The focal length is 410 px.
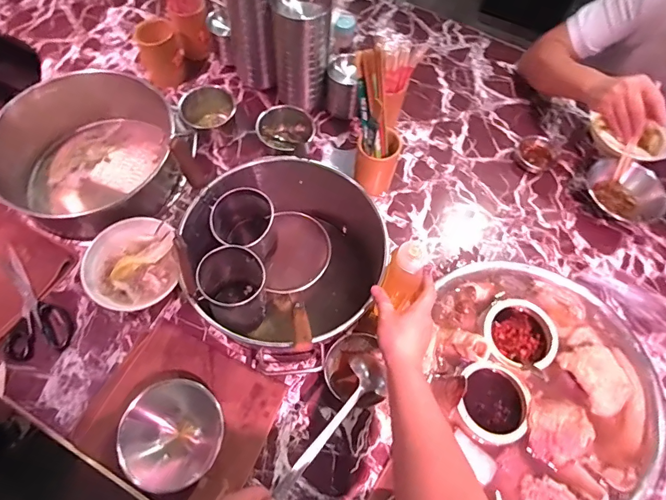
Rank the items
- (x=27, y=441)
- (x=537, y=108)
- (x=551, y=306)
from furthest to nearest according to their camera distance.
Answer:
(x=27, y=441) → (x=537, y=108) → (x=551, y=306)

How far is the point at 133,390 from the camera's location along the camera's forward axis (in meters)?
0.666

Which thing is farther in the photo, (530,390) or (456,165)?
(456,165)

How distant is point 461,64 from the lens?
108.0 centimetres

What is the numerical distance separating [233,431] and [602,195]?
0.858 meters

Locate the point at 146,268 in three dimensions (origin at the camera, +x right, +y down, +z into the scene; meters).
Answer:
(-0.327, 0.032, 0.708)

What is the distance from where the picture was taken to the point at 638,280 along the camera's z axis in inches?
32.85

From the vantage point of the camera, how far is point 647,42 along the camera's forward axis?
95.0 centimetres

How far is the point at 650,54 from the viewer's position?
971 millimetres

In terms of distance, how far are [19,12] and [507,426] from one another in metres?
1.509

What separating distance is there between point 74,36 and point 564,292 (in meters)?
1.298

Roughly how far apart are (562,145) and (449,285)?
470mm

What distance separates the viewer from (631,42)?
0.950 meters

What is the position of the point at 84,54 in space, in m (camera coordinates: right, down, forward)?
(-0.635, -0.501, 1.024)

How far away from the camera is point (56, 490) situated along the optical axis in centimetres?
153.6

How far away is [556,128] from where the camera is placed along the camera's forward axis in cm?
100.0

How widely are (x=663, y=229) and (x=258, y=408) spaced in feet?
2.905

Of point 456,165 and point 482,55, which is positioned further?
point 482,55

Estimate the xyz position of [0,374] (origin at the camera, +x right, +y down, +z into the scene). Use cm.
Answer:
(-55.2, 20.6, 65.8)

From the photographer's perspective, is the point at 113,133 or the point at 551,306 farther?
the point at 113,133

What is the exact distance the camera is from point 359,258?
858 mm

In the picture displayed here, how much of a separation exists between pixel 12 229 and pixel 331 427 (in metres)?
0.710

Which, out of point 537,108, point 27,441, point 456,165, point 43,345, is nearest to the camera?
point 43,345
